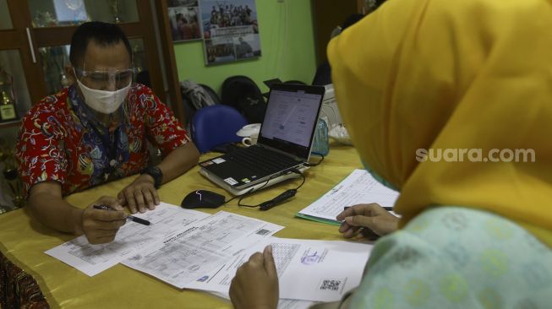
real length of the laptop (metres) ... 0.36
depth reading for the silver laptop lid (metres) ... 1.49
